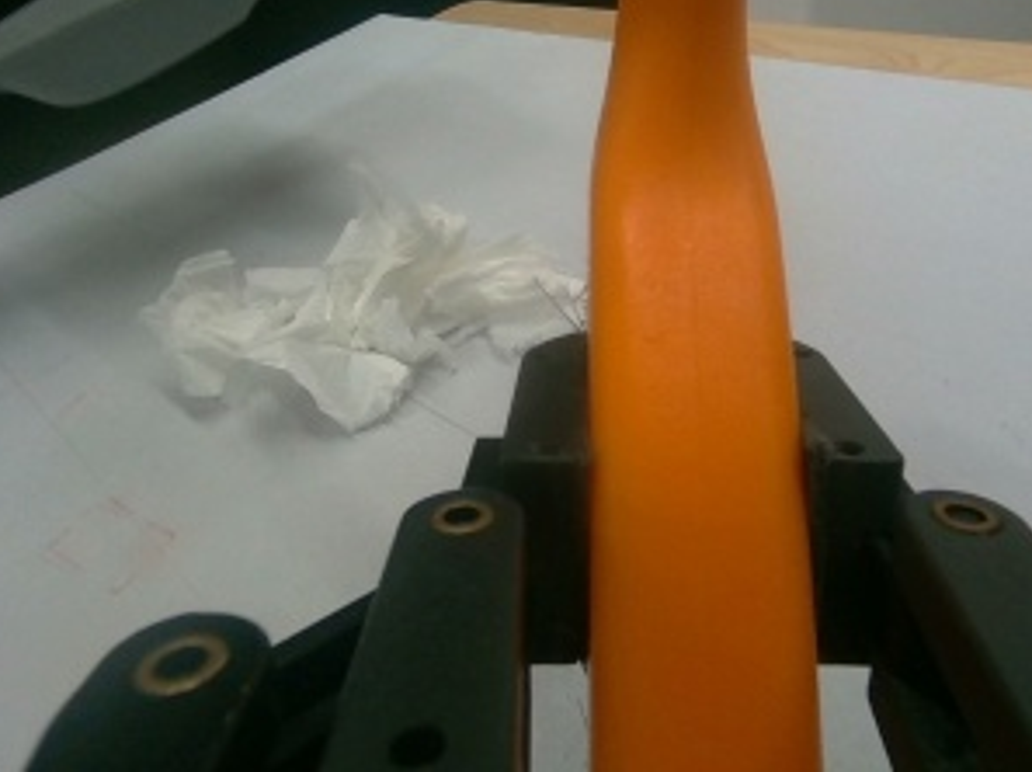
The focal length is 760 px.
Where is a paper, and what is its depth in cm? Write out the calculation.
Position in the image: (349, 321)
Edge pixels: (178, 372), (548, 261)
Apparent size = sqrt((548 - 178)**2 + (372 - 261)**2) = 386 px
Actual size ~ 14.8 cm
Depth = focal length * actual size / apparent size = 760 * 14.8 / 386 = 29.1 cm
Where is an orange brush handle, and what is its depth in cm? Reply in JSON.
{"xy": [700, 558], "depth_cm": 7.3}
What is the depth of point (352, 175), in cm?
42.9
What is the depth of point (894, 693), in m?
0.071
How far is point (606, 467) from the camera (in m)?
0.078
